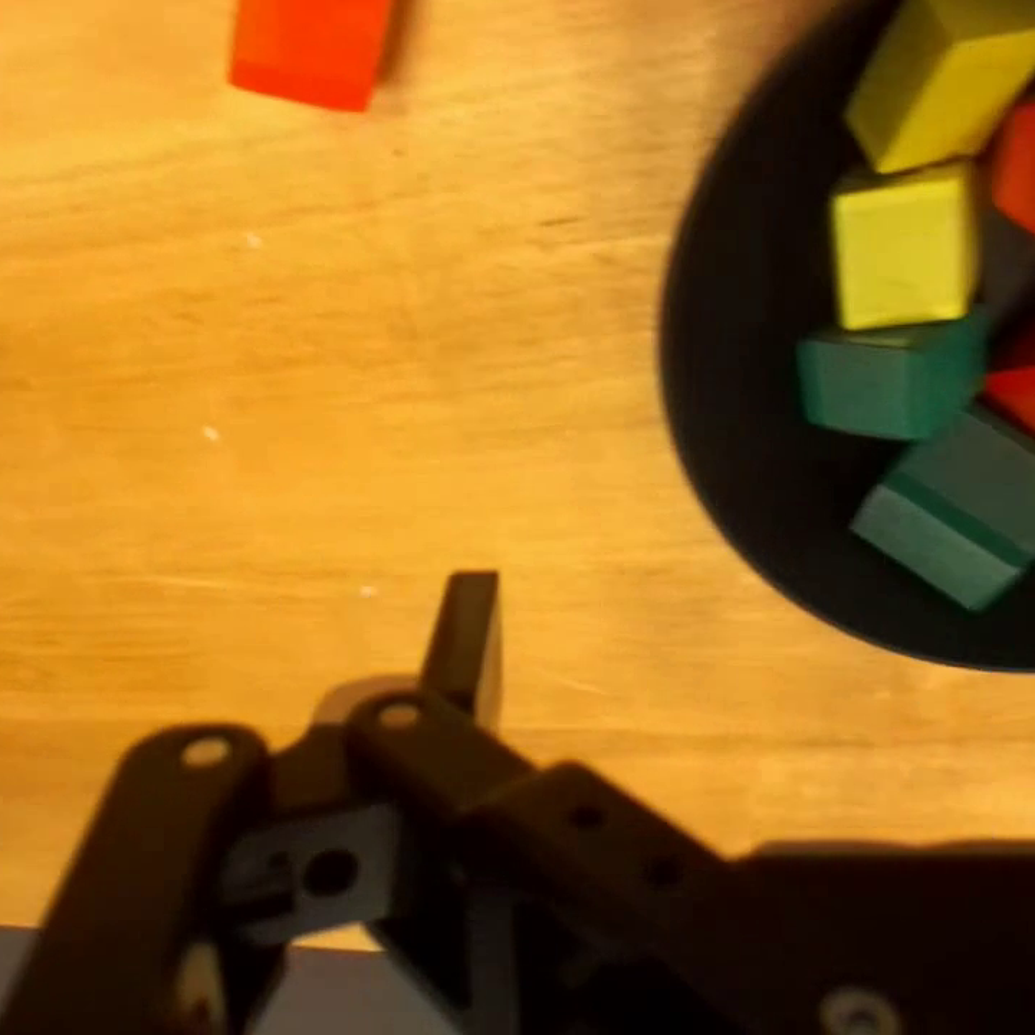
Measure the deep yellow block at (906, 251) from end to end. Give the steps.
Real size ≈ 3.4 cm
Endpoints: (899, 175), (913, 323)
Size in pixels = √((913 - 899)² + (323 - 175)²) = 149 px
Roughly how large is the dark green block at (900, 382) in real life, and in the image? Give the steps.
Real size ≈ 4.4 cm
Endpoints: (800, 393), (982, 374)
Size in pixels = √((982 - 800)² + (393 - 374)²) = 183 px
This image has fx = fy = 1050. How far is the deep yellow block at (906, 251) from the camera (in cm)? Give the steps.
Distance from the camera = focal length × real size / size in pixels = 1050 × 3.4 / 149 = 24.0 cm
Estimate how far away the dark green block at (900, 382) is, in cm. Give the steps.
Distance from the camera = focal length × real size / size in pixels = 1050 × 4.4 / 183 = 25.2 cm
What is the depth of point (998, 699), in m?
0.353
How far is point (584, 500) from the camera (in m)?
0.339
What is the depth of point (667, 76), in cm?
26.4
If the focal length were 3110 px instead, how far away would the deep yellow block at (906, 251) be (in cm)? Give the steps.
Distance from the camera = focal length × real size / size in pixels = 3110 × 3.4 / 149 = 71.0 cm
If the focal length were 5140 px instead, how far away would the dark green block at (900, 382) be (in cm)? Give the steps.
Distance from the camera = focal length × real size / size in pixels = 5140 × 4.4 / 183 = 123.6 cm
